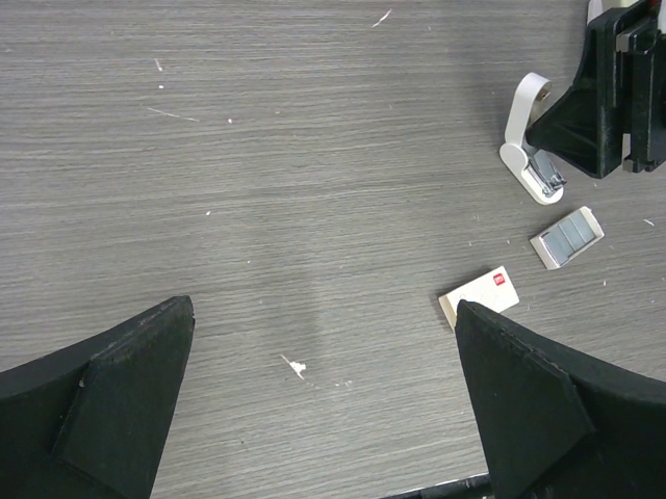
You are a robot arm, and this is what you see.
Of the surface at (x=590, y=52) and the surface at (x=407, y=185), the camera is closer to the surface at (x=590, y=52).
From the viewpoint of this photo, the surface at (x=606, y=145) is 280 mm away.
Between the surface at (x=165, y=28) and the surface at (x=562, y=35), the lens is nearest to the surface at (x=165, y=28).
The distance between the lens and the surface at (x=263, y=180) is 335 mm.
